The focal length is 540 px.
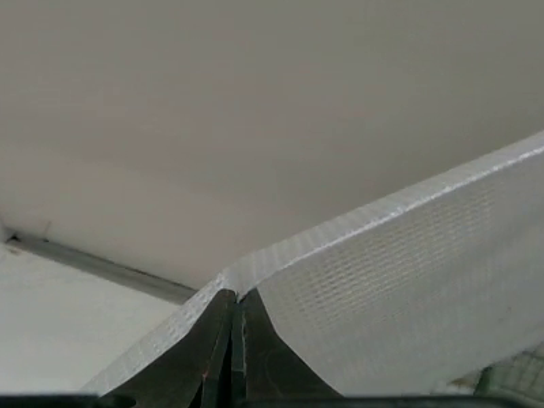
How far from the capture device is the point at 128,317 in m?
0.831

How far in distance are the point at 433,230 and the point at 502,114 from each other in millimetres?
388

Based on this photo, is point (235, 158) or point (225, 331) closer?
point (225, 331)

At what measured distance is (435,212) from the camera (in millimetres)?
189

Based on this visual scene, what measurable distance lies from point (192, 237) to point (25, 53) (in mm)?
343

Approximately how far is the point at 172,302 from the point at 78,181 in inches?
9.54

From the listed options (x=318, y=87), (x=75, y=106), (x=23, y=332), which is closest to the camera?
(x=318, y=87)

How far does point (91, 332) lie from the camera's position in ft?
2.648

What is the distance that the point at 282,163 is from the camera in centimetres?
66.6

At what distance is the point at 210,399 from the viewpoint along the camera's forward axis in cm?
7.6

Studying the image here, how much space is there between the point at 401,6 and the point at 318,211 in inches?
10.62

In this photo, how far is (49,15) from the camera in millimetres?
676

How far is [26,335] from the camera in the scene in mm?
804

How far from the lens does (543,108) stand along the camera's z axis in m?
0.511

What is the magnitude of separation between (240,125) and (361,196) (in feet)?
0.555

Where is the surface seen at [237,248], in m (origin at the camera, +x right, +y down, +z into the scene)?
(-0.051, 0.065, 0.785)

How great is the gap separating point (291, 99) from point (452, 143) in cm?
17.9

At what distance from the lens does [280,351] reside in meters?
0.096

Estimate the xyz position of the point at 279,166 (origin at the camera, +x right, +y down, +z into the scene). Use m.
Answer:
(0.009, -0.046, 0.671)

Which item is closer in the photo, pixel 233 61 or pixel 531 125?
pixel 531 125

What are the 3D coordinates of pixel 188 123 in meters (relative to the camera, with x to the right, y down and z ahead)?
(-0.107, -0.102, 0.687)

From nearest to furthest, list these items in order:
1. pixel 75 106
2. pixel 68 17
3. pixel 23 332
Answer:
pixel 68 17, pixel 75 106, pixel 23 332
